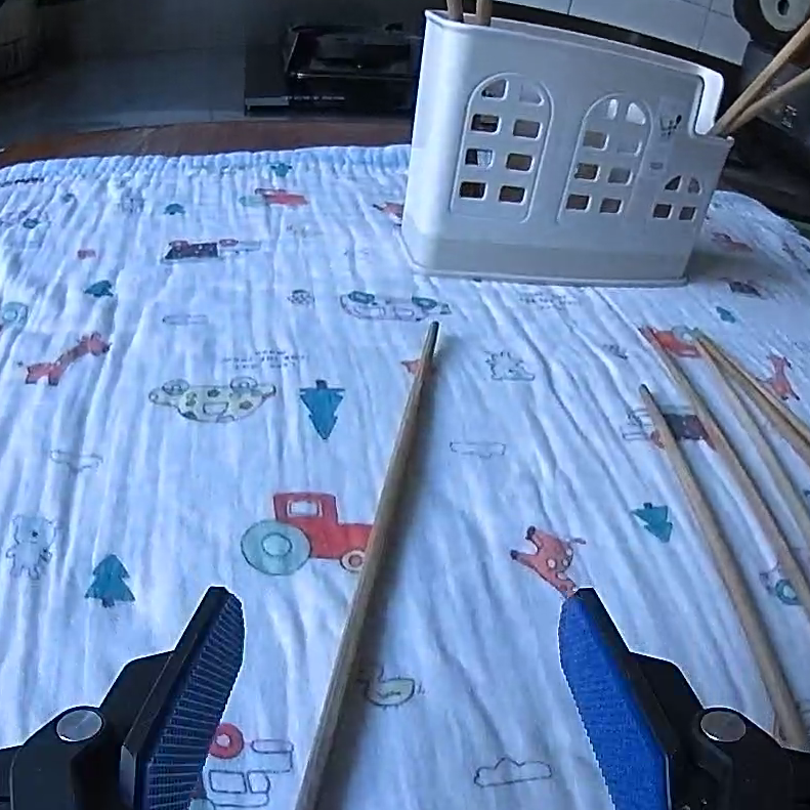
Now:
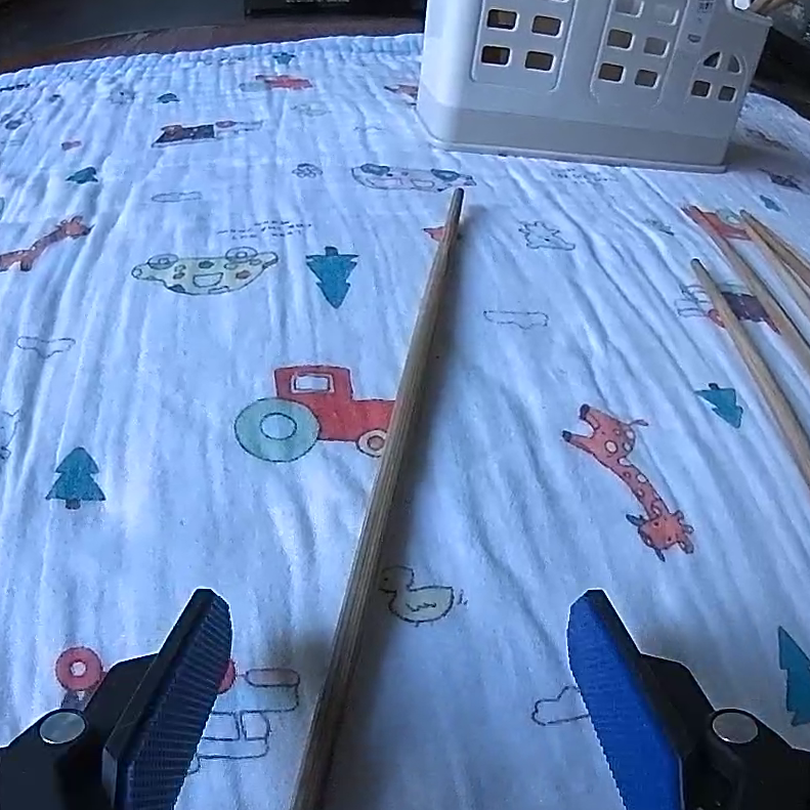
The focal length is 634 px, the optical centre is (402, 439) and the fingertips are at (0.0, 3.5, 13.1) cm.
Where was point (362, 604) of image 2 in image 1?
[343, 689]
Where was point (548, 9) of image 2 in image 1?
[521, 147]
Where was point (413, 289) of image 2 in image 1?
[390, 421]
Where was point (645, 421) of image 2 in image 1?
[583, 539]
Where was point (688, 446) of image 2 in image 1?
[619, 561]
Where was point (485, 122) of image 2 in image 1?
[462, 250]
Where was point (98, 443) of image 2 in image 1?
[128, 552]
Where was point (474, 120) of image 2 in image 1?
[452, 249]
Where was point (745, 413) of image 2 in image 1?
[675, 527]
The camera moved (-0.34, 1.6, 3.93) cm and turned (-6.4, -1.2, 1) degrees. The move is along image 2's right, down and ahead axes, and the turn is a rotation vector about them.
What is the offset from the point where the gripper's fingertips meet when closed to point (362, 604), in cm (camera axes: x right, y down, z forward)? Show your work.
In image 1: (343, 689)
Lens distortion: small
With the camera's turn undone = (343, 689) rotated by (6.4, 1.2, -1) degrees = (362, 611)
Shift in y = 611 − 604 = 7 px, too small to triangulate
Depth ≈ 13.6 cm
Right of the camera = (x − centre x) × depth / focal length = (362 − 402) × 13.6 / 634 = -0.9 cm
Down from the camera = (y − centre y) × depth / focal length = (604 − 439) × 13.6 / 634 = 3.5 cm
From the fingertips = (right, down, depth) − fingertips = (-0.9, 3.5, 13.6) − (0.0, 3.5, 13.1) = (-0.9, 0.0, 0.5) cm
Between the fingers? yes
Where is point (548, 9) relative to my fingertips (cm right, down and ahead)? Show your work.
In image 1: (521, 147)
Lens distortion: too large to triangulate
Depth ≈ 24.0 cm
Right of the camera ≈ 6.8 cm
Down from the camera ≈ -20.1 cm
From the fingertips = (right, down, depth) − fingertips = (6.8, -20.1, 24.0) − (0.0, 3.5, 13.1) = (6.8, -23.6, 10.9) cm
Between the fingers? no
